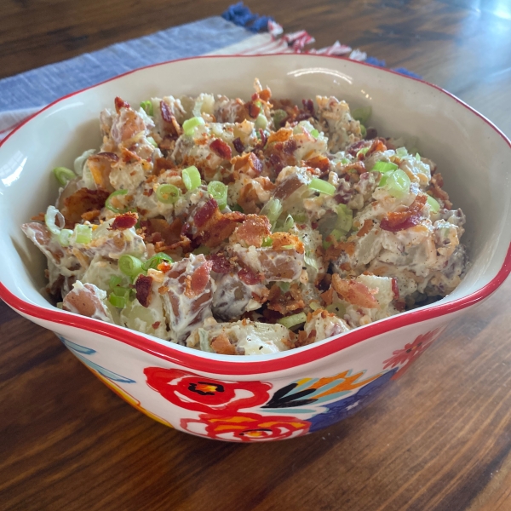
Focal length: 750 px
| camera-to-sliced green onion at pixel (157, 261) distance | 33.4 cm |
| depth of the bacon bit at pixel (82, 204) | 37.7 cm |
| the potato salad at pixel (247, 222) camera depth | 33.9 cm |
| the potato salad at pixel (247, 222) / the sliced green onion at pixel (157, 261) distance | 4.4 cm |
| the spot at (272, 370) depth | 26.6 cm |
